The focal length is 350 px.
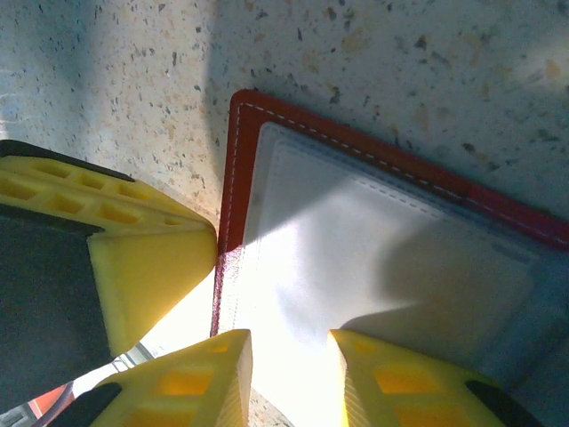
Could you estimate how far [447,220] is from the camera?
0.06 m

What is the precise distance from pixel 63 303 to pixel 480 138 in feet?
0.31

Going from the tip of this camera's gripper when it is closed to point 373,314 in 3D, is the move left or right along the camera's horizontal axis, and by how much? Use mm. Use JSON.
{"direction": "right", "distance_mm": 19}

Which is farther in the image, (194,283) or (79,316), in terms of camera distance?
(194,283)

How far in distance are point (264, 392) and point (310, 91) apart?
11.0cm

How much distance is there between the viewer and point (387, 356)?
0.07 metres

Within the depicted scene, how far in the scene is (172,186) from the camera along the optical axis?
0.440ft

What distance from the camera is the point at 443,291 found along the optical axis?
6.9cm

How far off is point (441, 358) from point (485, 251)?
0.091 ft

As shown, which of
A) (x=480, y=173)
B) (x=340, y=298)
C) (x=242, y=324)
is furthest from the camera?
(x=242, y=324)

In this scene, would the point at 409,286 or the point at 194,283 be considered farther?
the point at 194,283

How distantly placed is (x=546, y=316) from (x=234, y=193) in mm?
77

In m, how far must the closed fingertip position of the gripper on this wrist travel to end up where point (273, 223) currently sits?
0.03

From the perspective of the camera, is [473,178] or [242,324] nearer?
[473,178]

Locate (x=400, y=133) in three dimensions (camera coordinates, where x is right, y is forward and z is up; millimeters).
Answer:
(23, 70, 17)

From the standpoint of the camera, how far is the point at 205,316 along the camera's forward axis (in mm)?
154

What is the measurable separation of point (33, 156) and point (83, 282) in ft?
0.17

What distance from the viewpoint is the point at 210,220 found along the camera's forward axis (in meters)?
0.12

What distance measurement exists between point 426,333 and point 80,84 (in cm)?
17.0

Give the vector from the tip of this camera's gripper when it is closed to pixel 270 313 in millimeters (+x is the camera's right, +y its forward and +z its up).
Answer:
(-6, 15, 5)

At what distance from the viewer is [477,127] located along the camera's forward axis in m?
0.06

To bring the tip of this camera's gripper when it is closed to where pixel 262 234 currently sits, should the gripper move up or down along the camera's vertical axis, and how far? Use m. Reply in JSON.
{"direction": "up", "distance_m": 0.030}

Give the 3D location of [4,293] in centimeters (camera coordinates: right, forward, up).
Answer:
(-6.1, 7.4, -1.6)

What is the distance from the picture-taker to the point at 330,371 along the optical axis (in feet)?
0.31

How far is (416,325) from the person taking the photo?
0.248 ft

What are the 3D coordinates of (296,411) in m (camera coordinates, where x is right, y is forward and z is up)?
(0.004, 0.122, -0.068)

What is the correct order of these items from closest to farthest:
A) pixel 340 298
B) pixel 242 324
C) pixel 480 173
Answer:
pixel 480 173
pixel 340 298
pixel 242 324
